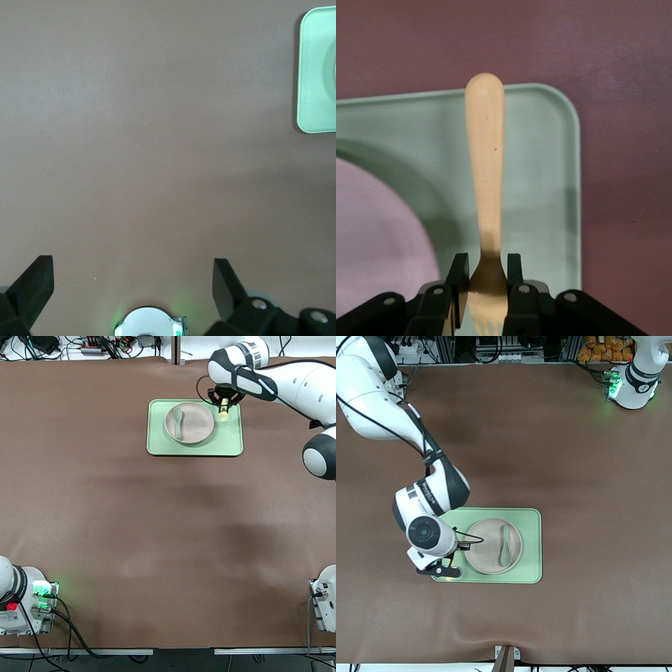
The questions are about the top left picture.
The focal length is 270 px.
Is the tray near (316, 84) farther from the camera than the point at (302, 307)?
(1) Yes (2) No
2

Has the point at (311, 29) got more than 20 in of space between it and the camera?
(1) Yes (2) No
1

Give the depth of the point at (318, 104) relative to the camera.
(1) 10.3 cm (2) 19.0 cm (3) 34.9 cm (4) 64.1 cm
4

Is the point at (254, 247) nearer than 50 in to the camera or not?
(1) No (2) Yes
2

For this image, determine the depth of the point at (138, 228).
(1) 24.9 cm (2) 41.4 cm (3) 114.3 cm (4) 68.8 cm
4

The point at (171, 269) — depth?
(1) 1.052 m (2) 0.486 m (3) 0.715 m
3

